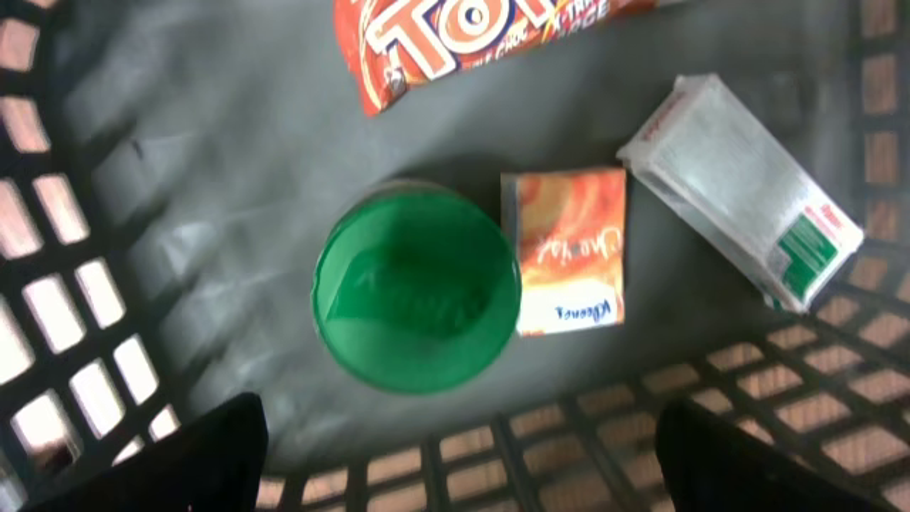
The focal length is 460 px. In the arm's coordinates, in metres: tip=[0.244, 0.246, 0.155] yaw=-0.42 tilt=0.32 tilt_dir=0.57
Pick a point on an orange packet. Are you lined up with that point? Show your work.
Orange packet: pixel (563, 206)
Going straight down, the gripper lands at: (429, 342)
Error right in the picture ≈ 0.069 m
Error up in the picture ≈ 0.034 m
Picture right, in the arm's axes = (cos(yaw), sin(yaw)) = (cos(-0.42), sin(-0.42)) = (0.913, -0.408)
Picture up, in the arm's axes = (-sin(yaw), cos(yaw)) = (0.408, 0.913)
Move = error right · picture right + error up · picture up = 0.069 · (0.913, -0.408) + 0.034 · (0.408, 0.913) = (0.077, 0.003) m
Target = tip + move = (0.244, 0.246) + (0.077, 0.003) = (0.321, 0.249) m
Length of the move = √(0.077² + 0.003²) = 0.077 m
Lined up (within 0.02 m)? 0.077 ≥ 0.02, so no
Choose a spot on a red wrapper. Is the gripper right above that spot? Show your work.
Red wrapper: pixel (413, 41)
Going straight down, the gripper lands at: (429, 342)
Error right in the picture ≈ 0.002 m
Error up in the picture ≈ 0.102 m
Picture right, in the arm's axes = (cos(yaw), sin(yaw)) = (cos(-0.42), sin(-0.42)) = (0.913, -0.408)
Picture up, in the arm's axes = (-sin(yaw), cos(yaw)) = (0.408, 0.913)
Move = error right · picture right + error up · picture up = 0.002 · (0.913, -0.408) + 0.102 · (0.408, 0.913) = (0.043, 0.092) m
Target = tip + move = (0.244, 0.246) + (0.043, 0.092) = (0.287, 0.338) m
Length of the move = √(0.043² + 0.092²) = 0.102 m
Lined up (within 0.02 m)? 0.102 ≥ 0.02, so no
